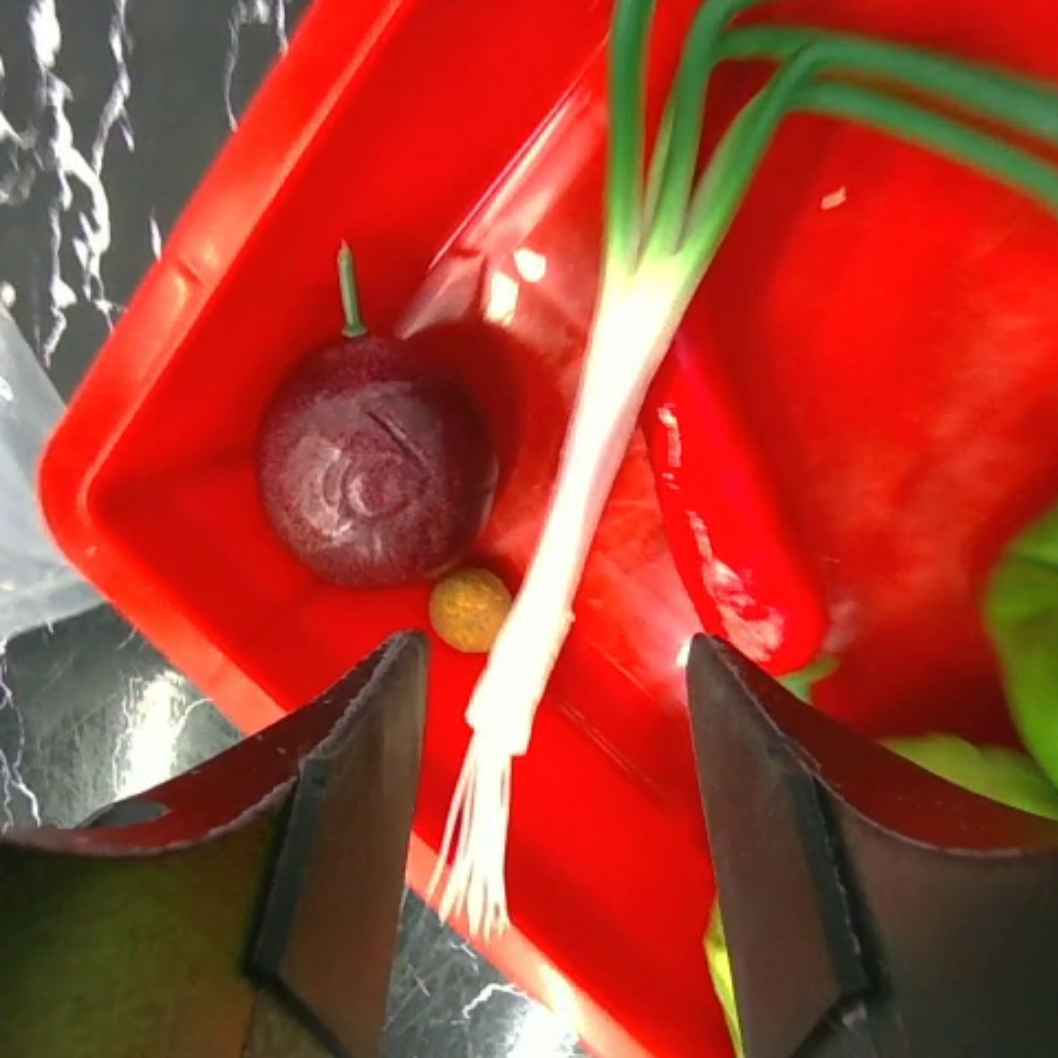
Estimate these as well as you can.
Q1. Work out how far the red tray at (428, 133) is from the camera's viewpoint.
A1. ~17.6 cm.

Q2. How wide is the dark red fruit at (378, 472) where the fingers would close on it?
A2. ~5.7 cm.

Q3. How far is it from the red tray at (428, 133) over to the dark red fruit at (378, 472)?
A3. ~7.1 cm.

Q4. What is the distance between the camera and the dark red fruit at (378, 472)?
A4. ~19.1 cm.

